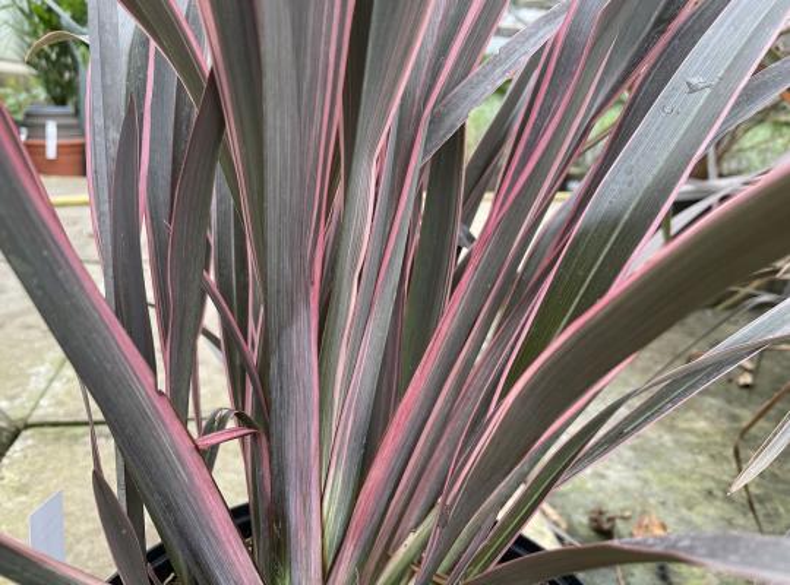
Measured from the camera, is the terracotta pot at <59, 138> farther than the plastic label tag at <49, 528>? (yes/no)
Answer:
yes
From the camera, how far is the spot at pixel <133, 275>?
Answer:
32.5 inches
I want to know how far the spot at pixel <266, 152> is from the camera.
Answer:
30.2 inches
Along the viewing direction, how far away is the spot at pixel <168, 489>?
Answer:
31.3 inches
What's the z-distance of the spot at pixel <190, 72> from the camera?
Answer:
31.7 inches
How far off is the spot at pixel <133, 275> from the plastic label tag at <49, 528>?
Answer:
8.9 inches
